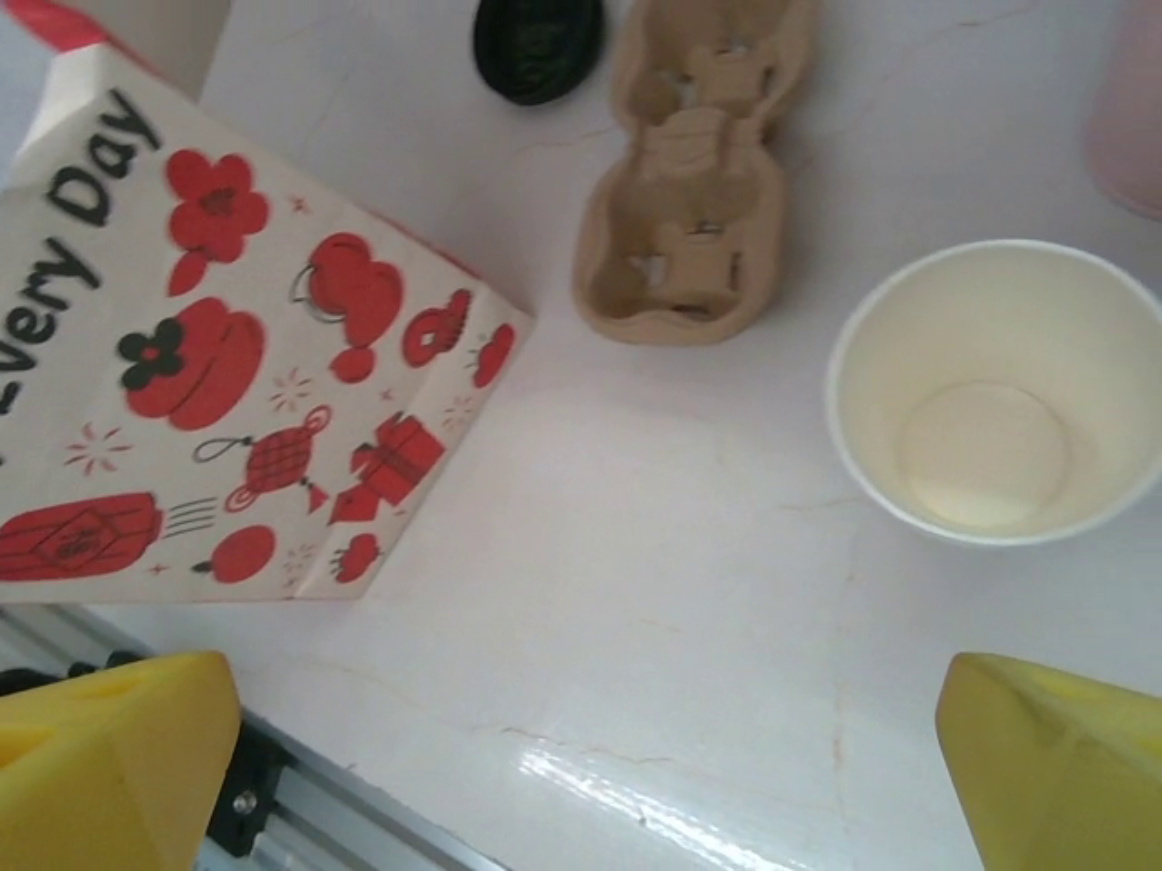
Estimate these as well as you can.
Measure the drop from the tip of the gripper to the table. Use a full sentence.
To bring its tips level with the table, the hand must descend 25.9 cm.
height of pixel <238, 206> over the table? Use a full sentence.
Measured up from the table, pixel <238, 206> is at 19.8 cm.
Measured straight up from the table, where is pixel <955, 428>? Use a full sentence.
Pixel <955, 428> is 2.3 cm above the table.
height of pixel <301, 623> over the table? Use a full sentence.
Relative to the table, the height of pixel <301, 623> is 0.0 cm.
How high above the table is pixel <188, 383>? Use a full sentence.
Measured up from the table, pixel <188, 383> is at 18.3 cm.
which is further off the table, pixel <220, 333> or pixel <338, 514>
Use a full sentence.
Of pixel <220, 333> and pixel <338, 514>, pixel <220, 333> is higher.
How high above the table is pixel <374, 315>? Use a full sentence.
Pixel <374, 315> is 11.4 cm above the table.
